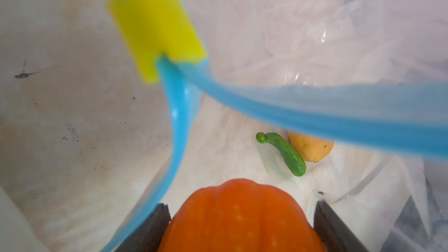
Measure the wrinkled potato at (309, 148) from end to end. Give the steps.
Actual span: about 5.1 cm
Edge pixels: (290, 144), (328, 153)
Apparent span = sqrt((328 - 290)^2 + (153 - 144)^2) = 39 px
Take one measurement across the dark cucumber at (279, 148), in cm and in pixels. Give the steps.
Actual span: about 7.7 cm
Edge pixels: (262, 132), (305, 172)
Apparent span = sqrt((305 - 262)^2 + (172 - 132)^2) = 59 px
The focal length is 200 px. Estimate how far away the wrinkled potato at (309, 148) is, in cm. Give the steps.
Depth = focal length * actual span / apparent span = 200 * 5.1 / 39 = 26.2 cm
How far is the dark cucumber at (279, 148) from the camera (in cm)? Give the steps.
Depth = focal length * actual span / apparent span = 200 * 7.7 / 59 = 26.1 cm
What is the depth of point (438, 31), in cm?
40.9
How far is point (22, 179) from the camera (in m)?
0.154
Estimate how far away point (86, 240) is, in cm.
16.6
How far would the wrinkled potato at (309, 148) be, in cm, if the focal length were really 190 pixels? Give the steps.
Depth = focal length * actual span / apparent span = 190 * 5.1 / 39 = 24.8 cm
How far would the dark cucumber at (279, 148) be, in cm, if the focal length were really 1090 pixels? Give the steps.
Depth = focal length * actual span / apparent span = 1090 * 7.7 / 59 = 142.3 cm
